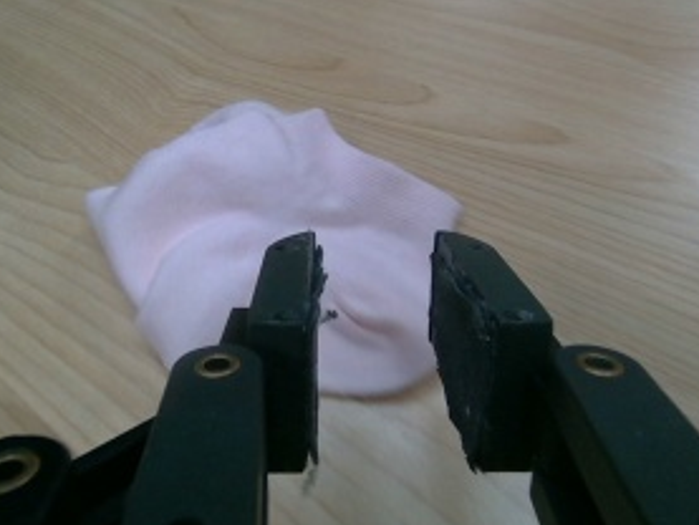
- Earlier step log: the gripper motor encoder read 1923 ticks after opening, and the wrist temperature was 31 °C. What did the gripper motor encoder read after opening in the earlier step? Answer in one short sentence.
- The gripper motor encoder read 1923 ticks.
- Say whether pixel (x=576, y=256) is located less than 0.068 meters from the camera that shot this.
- no
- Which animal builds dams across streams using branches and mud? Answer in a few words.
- The beaver
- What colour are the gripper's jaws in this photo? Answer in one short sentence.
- The gripper's jaws are black.
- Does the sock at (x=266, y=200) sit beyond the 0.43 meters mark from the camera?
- no
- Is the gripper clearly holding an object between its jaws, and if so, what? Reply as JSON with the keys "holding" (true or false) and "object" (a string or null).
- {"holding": false, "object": null}
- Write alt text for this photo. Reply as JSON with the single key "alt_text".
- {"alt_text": "Open black gripper jaws in front of a soft pale pink fabric item on a light wood-grain surface."}
